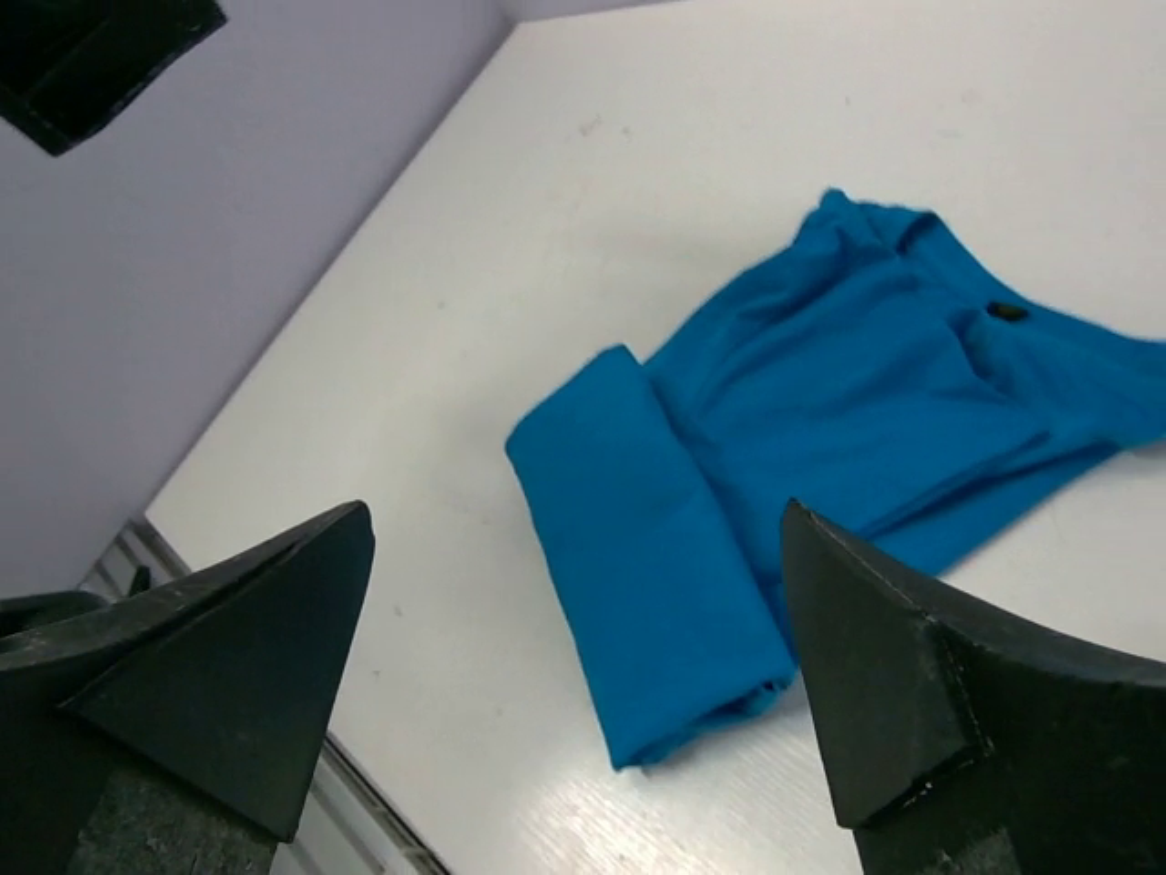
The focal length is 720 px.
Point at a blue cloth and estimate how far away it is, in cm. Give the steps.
Position in the image: (848, 381)
Edge pixels: (564, 609), (1019, 297)
Size in the image = sqrt((1019 - 564)^2 + (609 - 297)^2) = 552 px
Physical size: about 29.0 cm
Depth = focal length * physical size / size in the image = 720 * 29.0 / 552 = 37.8 cm
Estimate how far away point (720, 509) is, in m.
0.37
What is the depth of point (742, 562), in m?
0.35
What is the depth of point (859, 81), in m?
0.52
